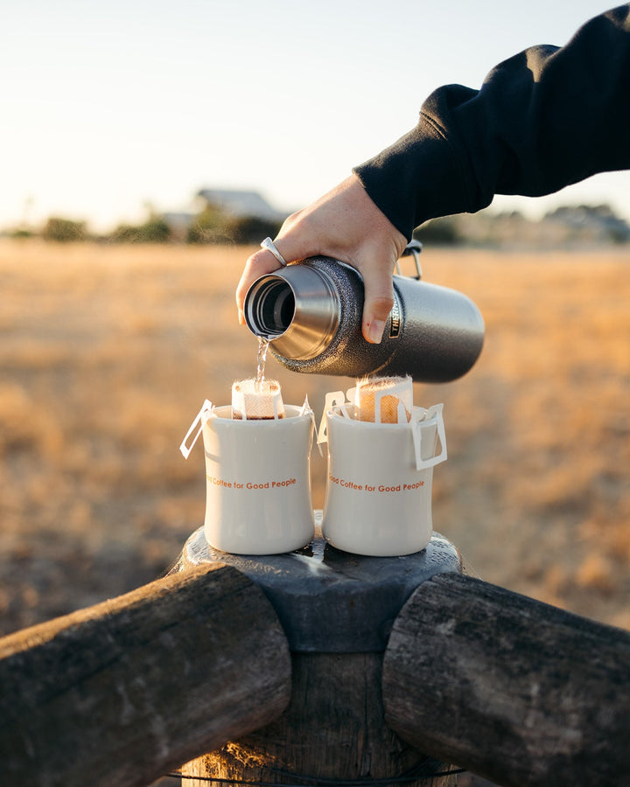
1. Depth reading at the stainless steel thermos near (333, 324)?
925 millimeters
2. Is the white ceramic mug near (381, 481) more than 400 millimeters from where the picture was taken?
yes
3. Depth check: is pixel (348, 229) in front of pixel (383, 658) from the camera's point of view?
no
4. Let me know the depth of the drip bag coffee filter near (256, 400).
880 millimeters
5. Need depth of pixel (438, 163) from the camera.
931 millimeters
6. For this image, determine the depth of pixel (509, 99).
934 millimeters
